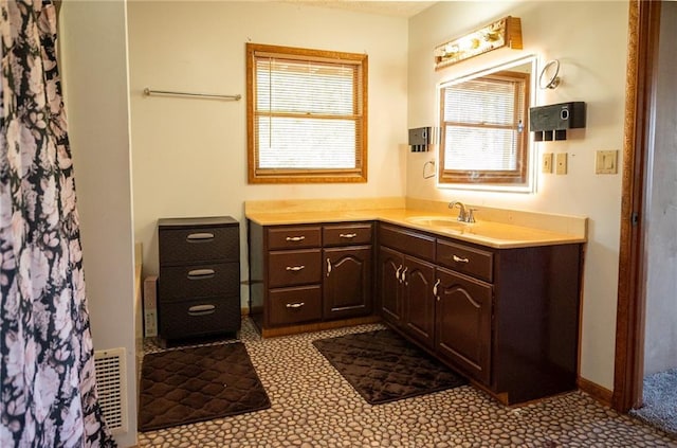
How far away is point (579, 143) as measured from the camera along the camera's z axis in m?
2.57

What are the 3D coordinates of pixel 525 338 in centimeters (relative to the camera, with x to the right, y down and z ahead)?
(91, 55, 246)

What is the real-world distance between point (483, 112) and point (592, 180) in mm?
1001

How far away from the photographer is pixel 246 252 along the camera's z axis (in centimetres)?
382

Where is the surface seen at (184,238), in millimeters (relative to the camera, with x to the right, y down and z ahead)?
(-973, 94, 3201)

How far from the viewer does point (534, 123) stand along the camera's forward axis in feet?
8.99

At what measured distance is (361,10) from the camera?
3904 millimetres

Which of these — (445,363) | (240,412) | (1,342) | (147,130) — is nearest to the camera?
(1,342)

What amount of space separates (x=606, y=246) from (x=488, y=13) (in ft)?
5.46

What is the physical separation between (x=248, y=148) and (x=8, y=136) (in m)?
2.53

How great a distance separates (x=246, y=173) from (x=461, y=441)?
2395 millimetres

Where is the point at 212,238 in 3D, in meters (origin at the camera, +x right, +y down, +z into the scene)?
(-0.82, 0.10, 3.27)

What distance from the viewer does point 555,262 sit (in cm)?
249

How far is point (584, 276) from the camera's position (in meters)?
2.55

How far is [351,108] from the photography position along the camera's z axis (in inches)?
159

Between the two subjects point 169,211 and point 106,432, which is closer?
point 106,432

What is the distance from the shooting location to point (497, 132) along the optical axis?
3178mm

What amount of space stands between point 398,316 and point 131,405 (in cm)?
177

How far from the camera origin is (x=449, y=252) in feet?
8.92

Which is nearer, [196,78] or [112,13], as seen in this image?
[112,13]

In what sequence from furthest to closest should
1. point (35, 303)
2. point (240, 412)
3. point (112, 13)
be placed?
point (240, 412) → point (112, 13) → point (35, 303)

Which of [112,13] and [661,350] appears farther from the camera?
[661,350]

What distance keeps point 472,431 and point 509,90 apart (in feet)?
6.34
